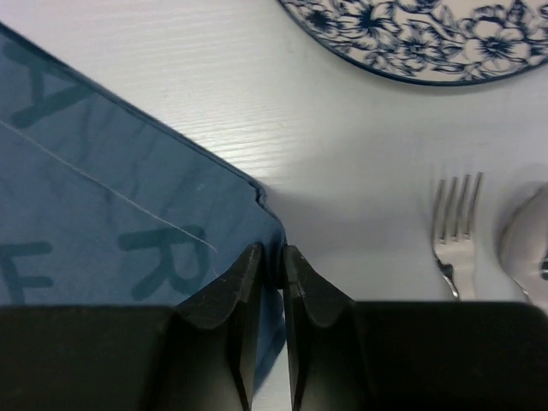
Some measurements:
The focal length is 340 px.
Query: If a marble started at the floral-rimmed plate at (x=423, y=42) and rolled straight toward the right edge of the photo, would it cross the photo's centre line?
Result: no
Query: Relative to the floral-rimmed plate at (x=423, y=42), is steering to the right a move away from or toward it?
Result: toward
